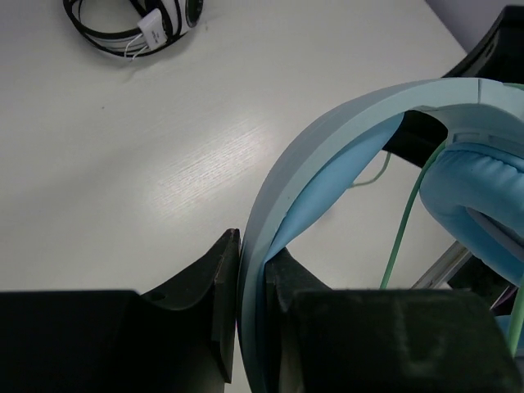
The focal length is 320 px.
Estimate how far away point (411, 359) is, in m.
0.03
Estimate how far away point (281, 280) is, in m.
0.09
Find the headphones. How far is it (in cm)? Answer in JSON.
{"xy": [472, 187], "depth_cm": 14.6}
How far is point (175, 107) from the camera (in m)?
0.45
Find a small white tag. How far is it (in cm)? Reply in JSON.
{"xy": [151, 28], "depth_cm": 40.4}
